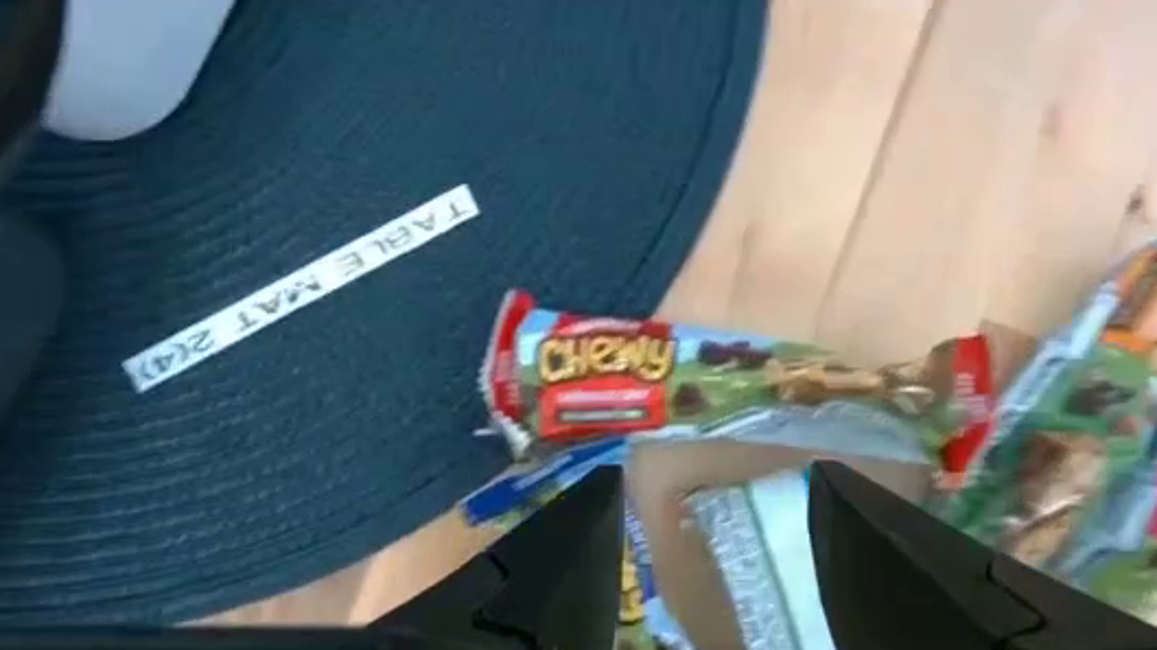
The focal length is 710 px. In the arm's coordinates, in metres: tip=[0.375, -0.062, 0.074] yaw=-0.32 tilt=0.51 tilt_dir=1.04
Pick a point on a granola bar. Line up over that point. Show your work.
Granola bar: pixel (716, 386)
Spot straight below the gripper: (661, 490)
Gap right in the picture ≈ 0.010 m
Gap up in the picture ≈ 0.024 m
Picture right, in the arm's axes = (cos(yaw), sin(yaw)) = (cos(-0.32), sin(-0.32)) = (0.949, -0.315)
Picture up, in the arm's axes = (-sin(yaw), cos(yaw)) = (0.315, 0.949)
Move = gap right · picture right + gap up · picture up = 0.010 · (0.949, -0.315) + 0.024 · (0.315, 0.949) = (0.017, 0.020) m
New position = tip + move = (0.375, -0.062) + (0.017, 0.020) = (0.392, -0.042) m
Distance to move = √(0.017² + 0.020²) = 0.026 m
Lined up before the move (within 0.02 m)? 0.026 ≥ 0.02, so no
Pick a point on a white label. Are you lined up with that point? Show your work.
White label: pixel (302, 287)
Spot straight below the gripper: (661, 490)
Gap right in the picture ≈ -0.094 m
Gap up in the picture ≈ 0.052 m
Picture right, in the arm's axes = (cos(yaw), sin(yaw)) = (cos(-0.32), sin(-0.32)) = (0.949, -0.315)
Picture up, in the arm's axes = (-sin(yaw), cos(yaw)) = (0.315, 0.949)
Move = gap right · picture right + gap up · picture up = -0.094 · (0.949, -0.315) + 0.052 · (0.315, 0.949) = (-0.073, 0.079) m
New position = tip + move = (0.375, -0.062) + (-0.073, 0.079) = (0.302, 0.017) m
Distance to move = √((-0.073)² + 0.079²) = 0.108 m
Lined up (within 0.02 m)? 0.108 ≥ 0.02, so no
